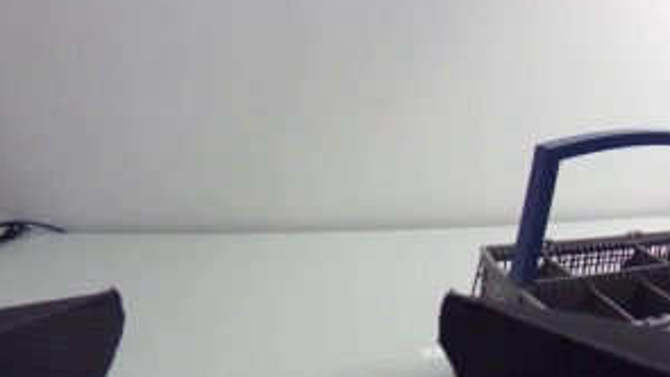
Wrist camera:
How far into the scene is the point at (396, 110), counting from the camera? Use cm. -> Around 79.3 centimetres.
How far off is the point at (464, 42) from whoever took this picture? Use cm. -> 78.0 centimetres, roughly.
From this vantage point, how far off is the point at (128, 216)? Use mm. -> Close to 781 millimetres.
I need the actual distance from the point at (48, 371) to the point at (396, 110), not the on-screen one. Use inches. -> It's about 29.6 inches.
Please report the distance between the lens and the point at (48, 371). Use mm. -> Looks like 70 millimetres.
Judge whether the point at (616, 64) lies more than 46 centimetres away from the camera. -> Yes
